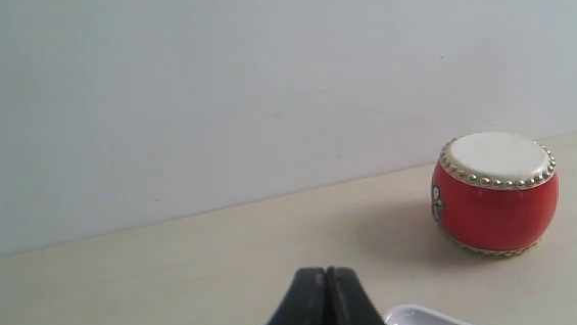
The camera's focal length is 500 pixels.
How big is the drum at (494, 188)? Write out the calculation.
Physical size ~ 14.5 cm
Edges: (487, 252), (501, 133)
Size in the image = sqrt((501 - 487)**2 + (252 - 133)**2) = 120 px
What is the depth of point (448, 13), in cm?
65.8
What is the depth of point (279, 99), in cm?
64.6
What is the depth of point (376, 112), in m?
0.70
